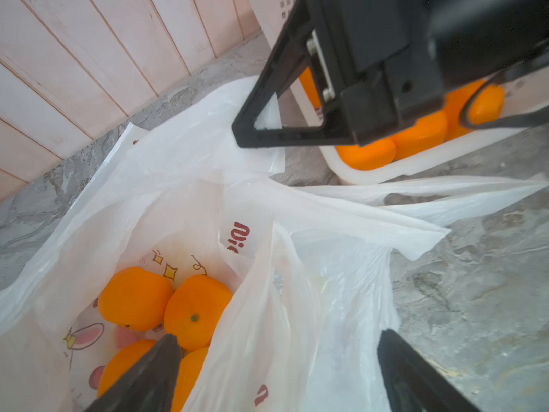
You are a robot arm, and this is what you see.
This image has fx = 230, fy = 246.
- the orange near x=134, y=298 side-to-side offset from the fingertips (m; positive means right): -0.159
- fingertips to the orange near x=134, y=298 along approach axis (m): 0.122
